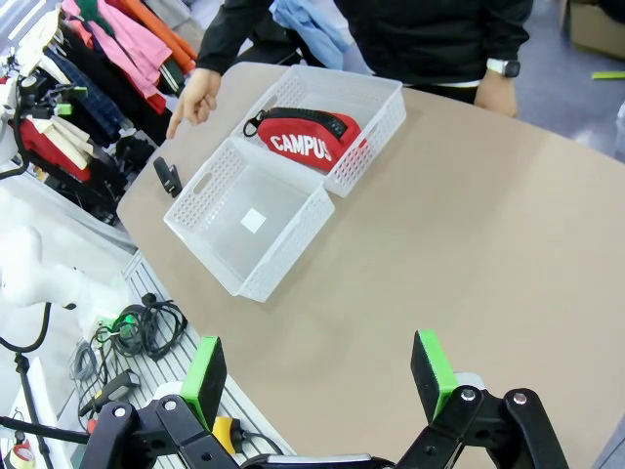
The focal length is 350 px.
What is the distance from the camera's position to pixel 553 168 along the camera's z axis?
1.389ft

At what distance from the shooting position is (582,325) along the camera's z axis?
326 millimetres

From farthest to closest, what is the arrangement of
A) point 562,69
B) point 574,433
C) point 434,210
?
1. point 562,69
2. point 434,210
3. point 574,433

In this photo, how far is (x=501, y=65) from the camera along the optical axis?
0.519m

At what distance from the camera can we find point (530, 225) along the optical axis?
16.16 inches

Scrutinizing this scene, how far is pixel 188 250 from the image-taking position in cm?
70.2

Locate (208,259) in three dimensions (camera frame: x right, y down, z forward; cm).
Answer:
(-17.6, 3.0, 58.4)

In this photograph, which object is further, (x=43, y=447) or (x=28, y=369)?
(x=28, y=369)

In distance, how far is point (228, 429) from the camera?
0.585 meters

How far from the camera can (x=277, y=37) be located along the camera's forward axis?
205.9 centimetres

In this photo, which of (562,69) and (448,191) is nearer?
(448,191)

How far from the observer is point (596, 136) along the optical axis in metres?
1.237

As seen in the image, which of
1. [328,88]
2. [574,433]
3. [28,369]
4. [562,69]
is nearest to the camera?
[574,433]

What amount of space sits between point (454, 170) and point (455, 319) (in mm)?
227

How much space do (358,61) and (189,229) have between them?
82.60 inches

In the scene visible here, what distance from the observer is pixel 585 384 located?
11.64 inches

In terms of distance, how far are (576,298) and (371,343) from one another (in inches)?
10.71

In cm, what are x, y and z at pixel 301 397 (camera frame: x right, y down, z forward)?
(-1.6, 21.3, 45.7)

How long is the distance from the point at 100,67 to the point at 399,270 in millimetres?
1815

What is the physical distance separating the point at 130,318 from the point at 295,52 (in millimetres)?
1855

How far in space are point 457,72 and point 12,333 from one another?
1.920 metres

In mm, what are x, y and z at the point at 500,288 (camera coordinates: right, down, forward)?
(234, 58, 398)

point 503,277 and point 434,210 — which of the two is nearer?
point 503,277
